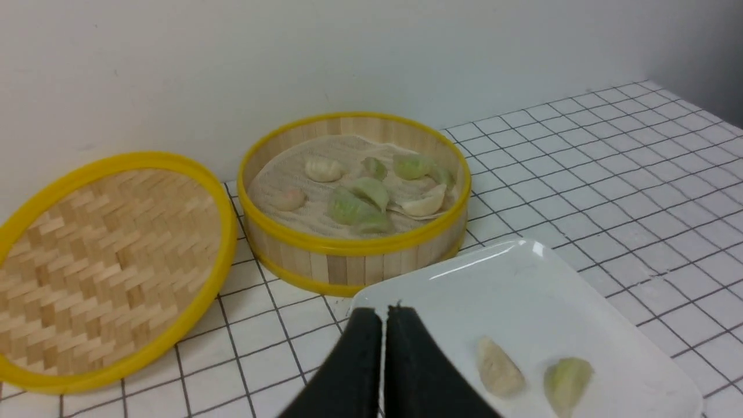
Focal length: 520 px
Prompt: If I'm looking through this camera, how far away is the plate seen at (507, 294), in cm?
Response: 52.3 cm

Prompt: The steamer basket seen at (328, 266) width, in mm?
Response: 256 mm

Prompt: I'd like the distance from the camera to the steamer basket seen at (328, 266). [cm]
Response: 50.1 cm

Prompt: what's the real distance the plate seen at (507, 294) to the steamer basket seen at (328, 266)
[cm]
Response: 18.0 cm

